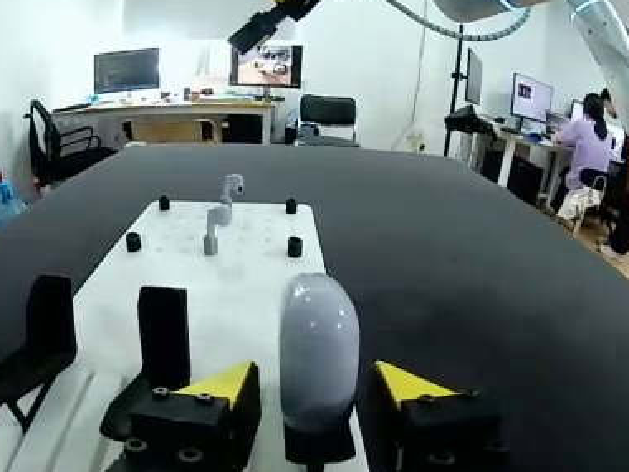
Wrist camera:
(1) Length of the straight line joining the case located at (318, 325) and the spot at (70, 55)?
a) 122.9 inches
b) 252.1 inches
Solution: a
(2) Depth to the case located at (318, 325), please.
a) 1.8 inches
b) 14.3 inches
c) 7.1 inches
d) 3.6 inches
Solution: d
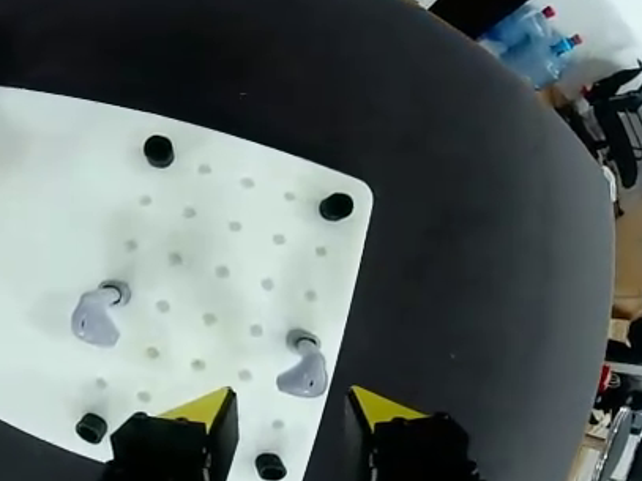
(3) Length of the straight line joining the white board located at (227, 204) and the black peg located at (272, 464)?
a) 4.5 inches
b) 9.8 inches
Solution: a
(4) Depth to the black peg located at (272, 464), please.
a) 4.7 inches
b) 2.5 inches
Solution: a
